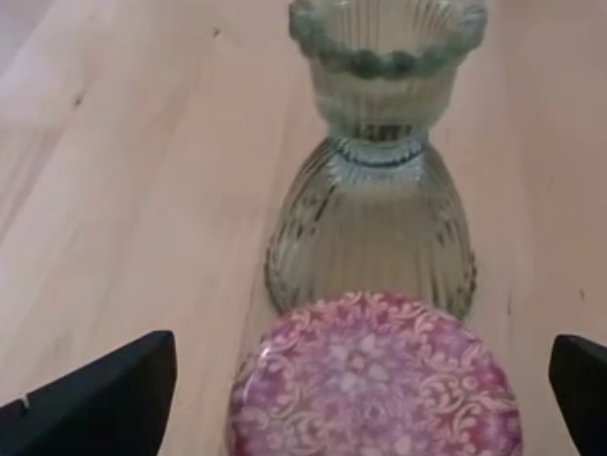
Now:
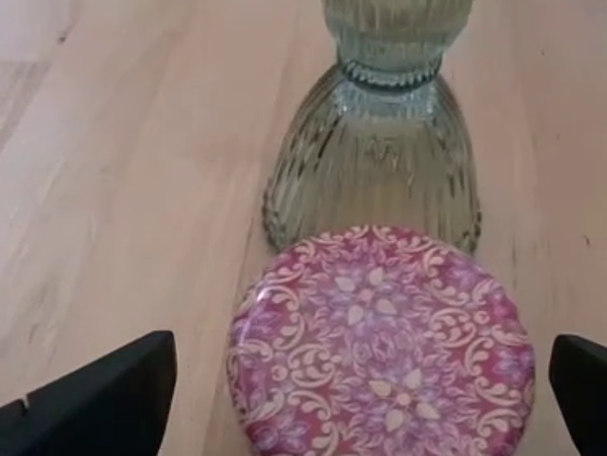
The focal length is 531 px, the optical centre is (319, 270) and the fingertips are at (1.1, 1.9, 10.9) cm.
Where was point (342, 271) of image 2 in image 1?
[336, 338]
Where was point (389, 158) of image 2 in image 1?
[381, 224]
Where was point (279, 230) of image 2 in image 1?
[279, 289]
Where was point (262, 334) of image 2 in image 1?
[259, 402]
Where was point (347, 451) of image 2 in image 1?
out of view
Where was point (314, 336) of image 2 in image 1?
[309, 404]
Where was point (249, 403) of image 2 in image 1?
out of view
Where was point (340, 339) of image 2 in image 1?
[334, 406]
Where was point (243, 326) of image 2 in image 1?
[241, 394]
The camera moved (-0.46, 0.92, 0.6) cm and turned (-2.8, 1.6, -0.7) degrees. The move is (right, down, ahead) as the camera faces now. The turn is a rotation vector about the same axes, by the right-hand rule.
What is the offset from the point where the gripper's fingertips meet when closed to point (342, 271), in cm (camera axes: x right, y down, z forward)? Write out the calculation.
In image 1: (336, 338)
Lens distortion: small
Without the rotation = (336, 338) rotated by (2.8, -1.6, 0.7) degrees = (320, 312)
Shift in y = 312 - 271 = 41 px
Pixels from centre = 312 - 270 = 42 px
Depth = (focal length * move down - pixels from centre * move ahead) / shift = (531 * 0.92 - 42 * 0.6) / 41 = (488.52 - 25.2) / 41 = 463.32 / 41 = 11.3 cm
Right of the camera = (x - centre x) * depth / focal length = (342 - 319) * 11.3 / 531 = 0.5 cm
Down from the camera = (y - centre y) * depth / focal length = (271 - 270) * 11.3 / 531 = 0.0 cm
Offset = (right, down, depth) - fingertips = (0.5, 0.0, 11.3) - (1.1, 1.9, 10.9) = (-0.6, -1.9, 0.4) cm
If I closed now, would that point be between the fingertips? maybe
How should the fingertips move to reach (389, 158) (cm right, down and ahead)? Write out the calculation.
In image 1: (381, 224)
Lens distortion: small
Without the rotation = (381, 224) rotated by (2.8, -1.6, 0.7) degrees = (367, 199)
Shift in y = 199 - 158 = 41 px
Pixels from centre = 199 - 270 = -71 px
Depth = (focal length * move down - pixels from centre * move ahead) / shift = (531 * 0.92 - (-71) * 0.6) / 41 = (488.52 - (-42.6)) / 41 = 531.12 / 41 = 13.0 cm
Right of the camera = (x - centre x) * depth / focal length = (389 - 319) * 13.0 / 531 = 1.7 cm
Down from the camera = (y - centre y) * depth / focal length = (158 - 270) * 13.0 / 531 = -2.7 cm
Offset = (right, down, depth) - fingertips = (1.7, -2.7, 13.0) - (1.1, 1.9, 10.9) = (0.6, -4.6, 2.1) cm
If I closed now, would that point be between the fingertips? no
